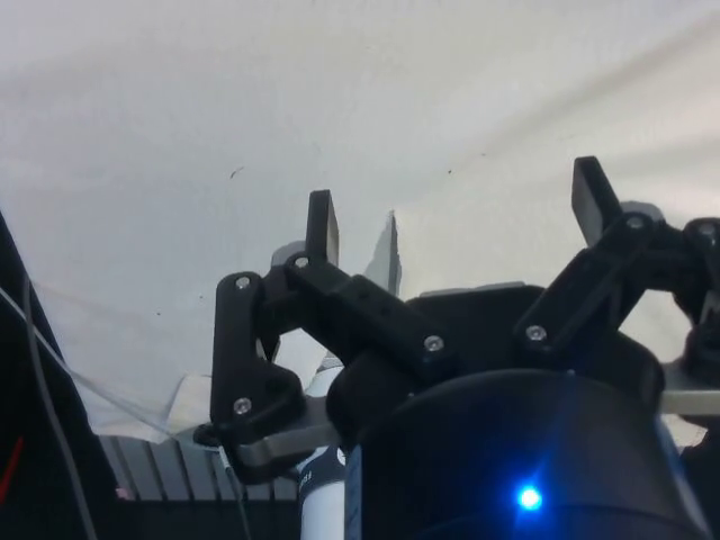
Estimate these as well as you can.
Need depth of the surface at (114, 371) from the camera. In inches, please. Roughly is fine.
33 in
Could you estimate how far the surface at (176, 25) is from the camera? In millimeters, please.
533 mm
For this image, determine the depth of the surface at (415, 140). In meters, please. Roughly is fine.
0.60 m
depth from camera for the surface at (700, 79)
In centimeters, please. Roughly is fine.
56 cm
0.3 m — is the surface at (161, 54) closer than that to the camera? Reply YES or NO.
NO
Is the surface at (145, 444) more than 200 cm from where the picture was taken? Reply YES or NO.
NO
